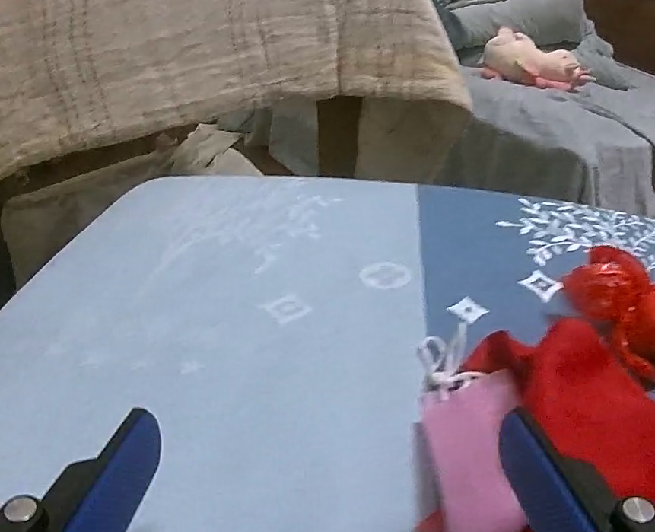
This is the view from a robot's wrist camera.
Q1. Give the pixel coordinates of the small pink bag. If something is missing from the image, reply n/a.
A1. column 468, row 463

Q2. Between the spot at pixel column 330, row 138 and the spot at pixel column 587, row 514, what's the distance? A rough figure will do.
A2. ~70 centimetres

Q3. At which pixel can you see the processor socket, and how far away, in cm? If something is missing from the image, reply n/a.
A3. n/a

